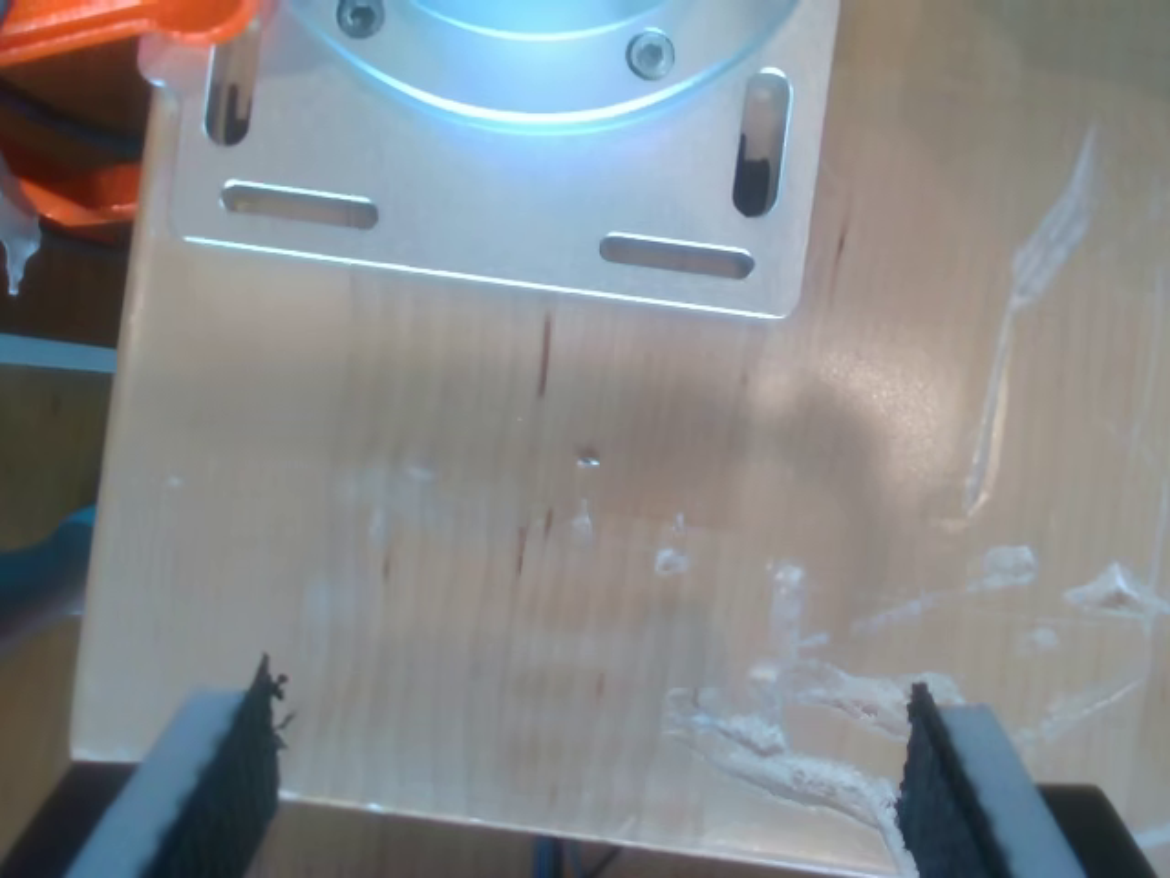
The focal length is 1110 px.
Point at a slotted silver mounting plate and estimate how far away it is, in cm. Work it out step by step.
Position in the image: (498, 178)
Edge pixels: (174, 159), (818, 159)
Apparent span = 818 - 174 = 644 px
Real span ~ 12.8 cm
Depth = focal length * real span / apparent span = 1110 * 12.8 / 644 = 22.1 cm
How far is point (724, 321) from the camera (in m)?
0.230
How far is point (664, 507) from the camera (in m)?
0.231
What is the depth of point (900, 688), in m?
0.233
